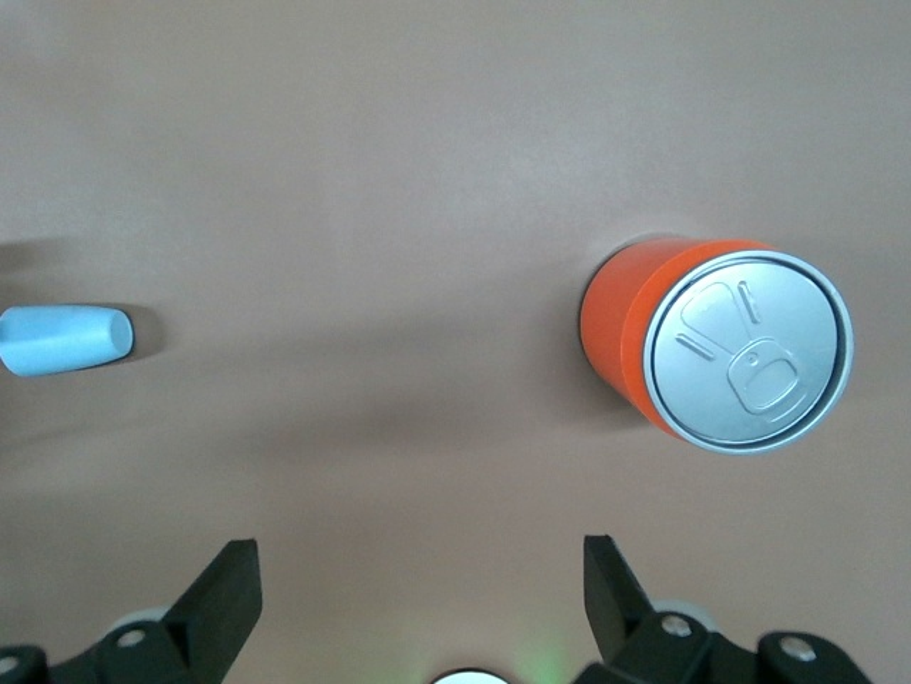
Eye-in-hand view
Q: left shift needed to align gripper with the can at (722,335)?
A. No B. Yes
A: A
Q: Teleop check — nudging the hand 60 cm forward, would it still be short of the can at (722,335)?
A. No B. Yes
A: A
